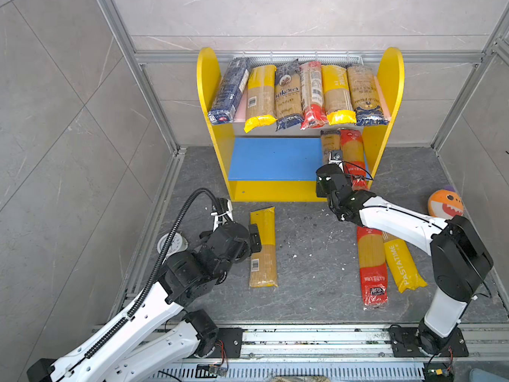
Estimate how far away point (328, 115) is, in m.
0.70
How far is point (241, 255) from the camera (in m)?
0.54
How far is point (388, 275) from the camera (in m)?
0.87
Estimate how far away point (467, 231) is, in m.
0.49
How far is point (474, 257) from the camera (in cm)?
49.9
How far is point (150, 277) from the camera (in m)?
0.45
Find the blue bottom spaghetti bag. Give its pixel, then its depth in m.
(369, 110), 0.701 m
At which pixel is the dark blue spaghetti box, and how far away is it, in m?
(229, 85), 0.751 m
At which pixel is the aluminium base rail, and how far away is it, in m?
(350, 347), 0.743 m
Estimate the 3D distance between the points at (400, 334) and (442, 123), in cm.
84.8
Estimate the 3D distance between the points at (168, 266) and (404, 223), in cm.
45.0
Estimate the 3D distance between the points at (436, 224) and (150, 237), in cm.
91.5
